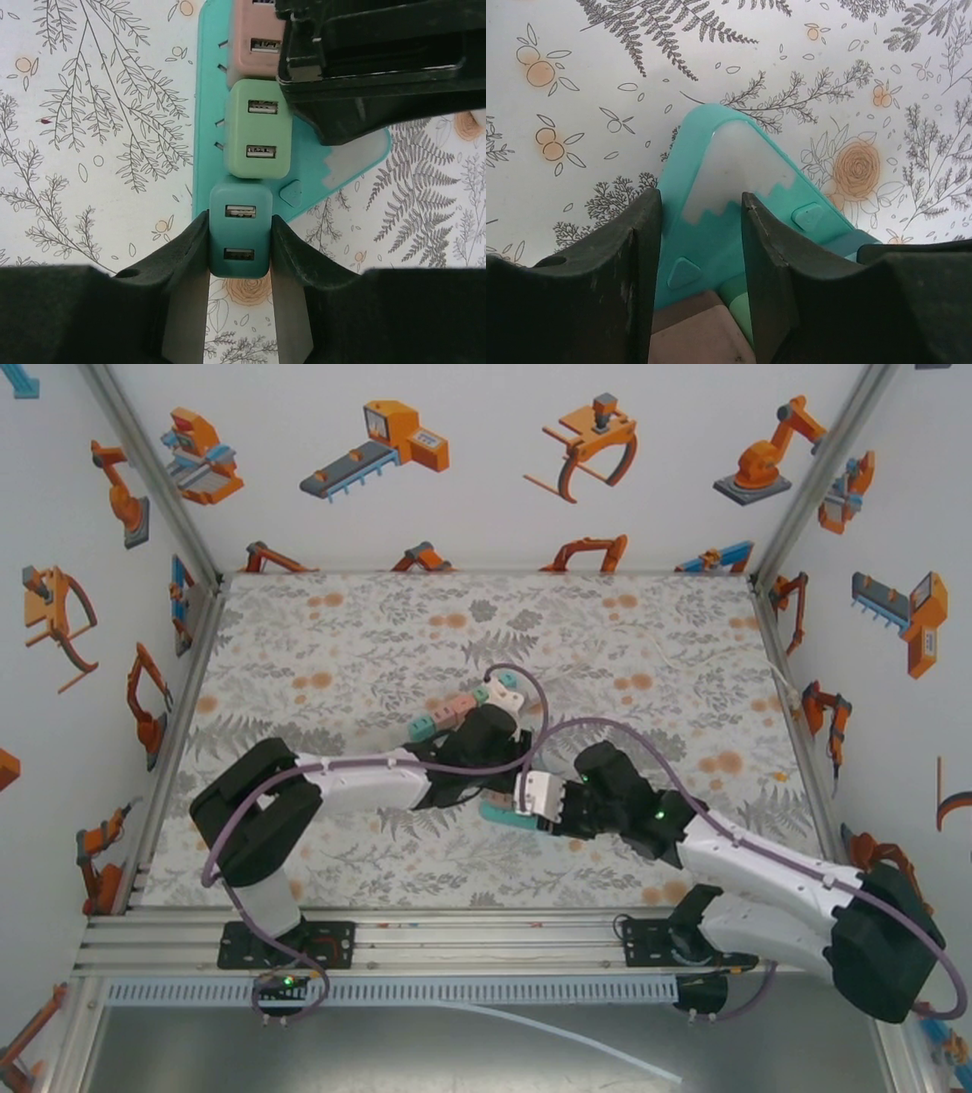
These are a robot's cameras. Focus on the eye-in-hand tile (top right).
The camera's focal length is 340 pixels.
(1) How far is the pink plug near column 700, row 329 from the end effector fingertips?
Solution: 5.2 cm
